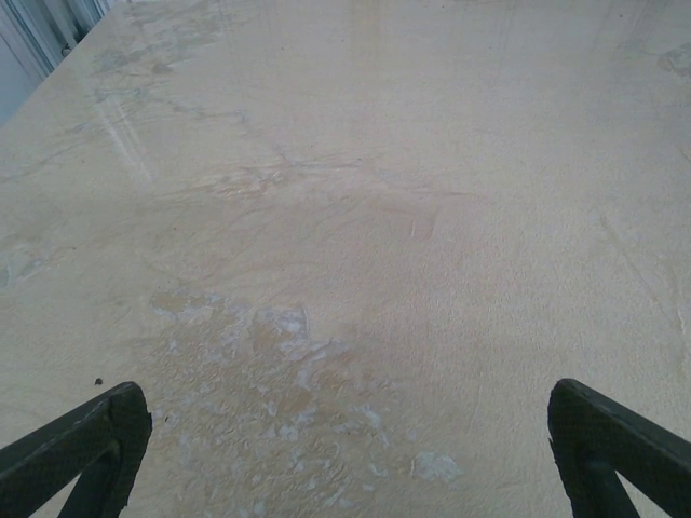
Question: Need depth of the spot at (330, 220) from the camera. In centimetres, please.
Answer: 21.3 cm

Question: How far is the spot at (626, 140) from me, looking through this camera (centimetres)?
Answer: 23.7 cm

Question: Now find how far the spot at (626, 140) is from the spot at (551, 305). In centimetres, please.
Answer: 13.0 cm

